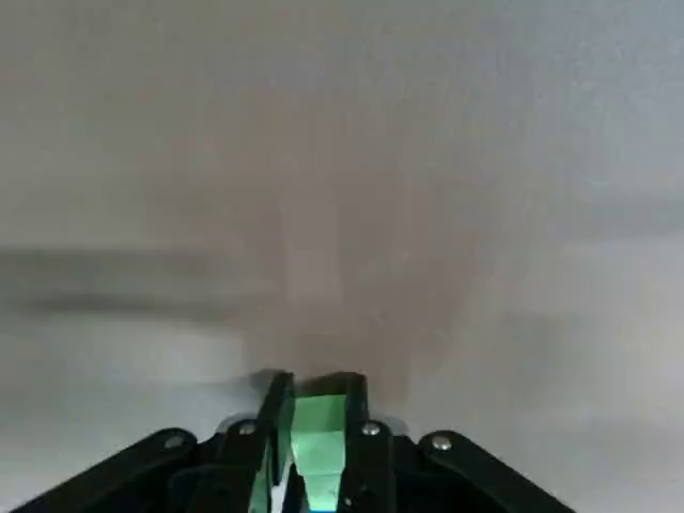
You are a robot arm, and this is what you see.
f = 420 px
more distant of the point at (120, 417) / the point at (31, 216) ... the point at (120, 417)
the point at (661, 96) distance from viewpoint ... 114 mm
camera-to-point at (290, 437) distance ... 138 mm
